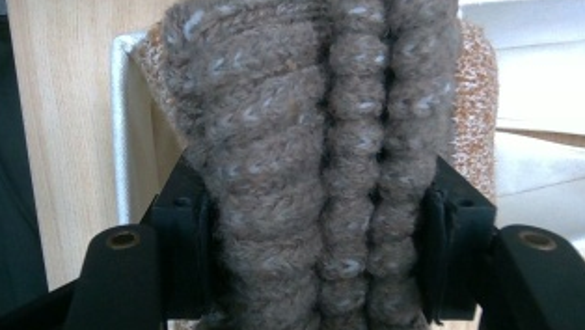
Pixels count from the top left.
Q: What's the depth to the spot at (326, 125)?
A: About 82 mm.
Q: What's the depth to the spot at (122, 25)?
A: About 218 mm.
Q: What's the depth to the spot at (360, 36)?
A: About 75 mm.
Q: What's the depth to the spot at (511, 293)?
A: About 65 mm.
Q: What's the depth to the spot at (198, 55)?
A: About 75 mm.
Q: What's the depth to the spot at (569, 103)?
A: About 279 mm.
Q: Depth to the spot at (161, 250), please.
A: About 74 mm.
